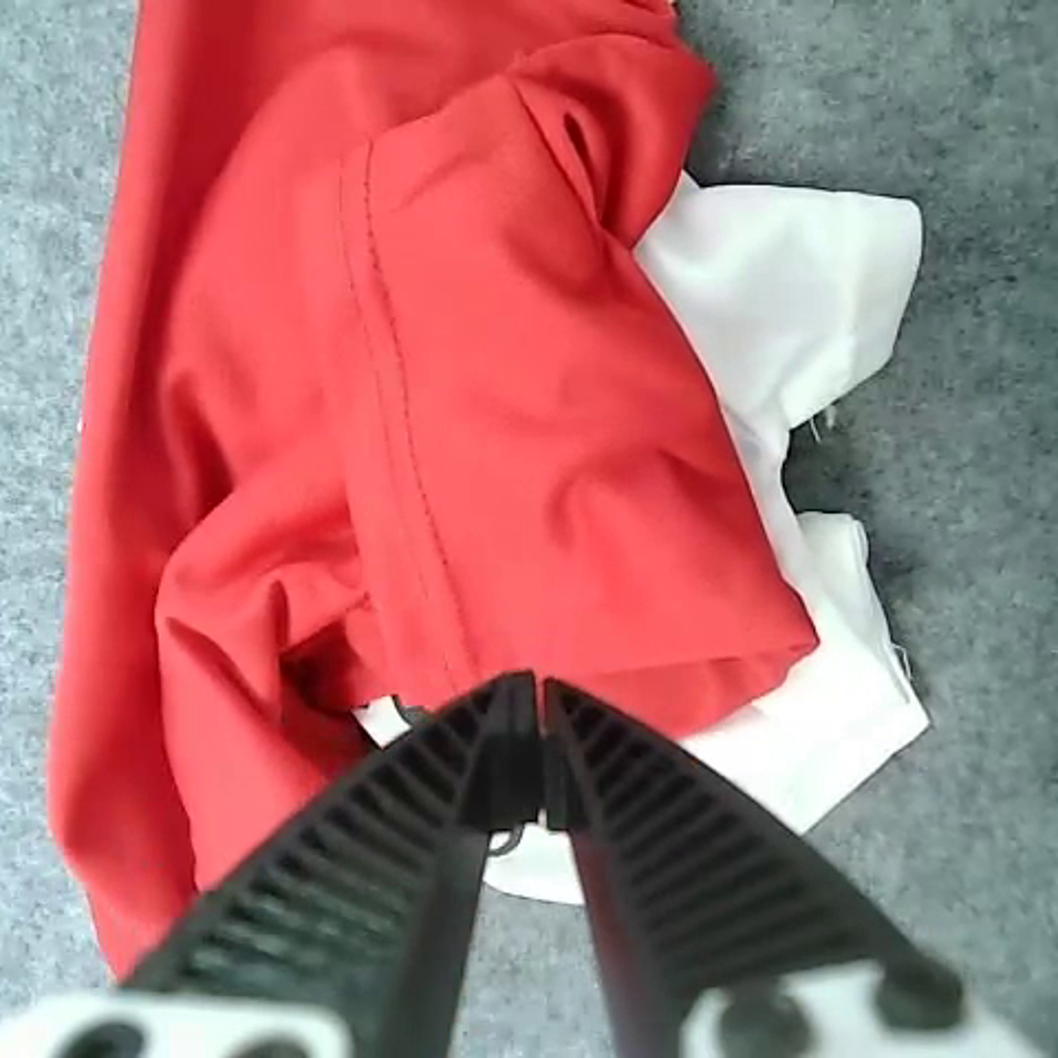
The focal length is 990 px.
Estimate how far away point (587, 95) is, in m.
0.190
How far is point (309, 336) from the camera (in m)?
0.200
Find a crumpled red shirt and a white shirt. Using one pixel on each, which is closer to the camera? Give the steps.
Crumpled red shirt: pixel (419, 375), depth ~ 18.7 cm
White shirt: pixel (792, 289), depth ~ 21.5 cm
Compare the depths: 18.7 < 21.5
Closer: crumpled red shirt
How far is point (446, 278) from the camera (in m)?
0.179
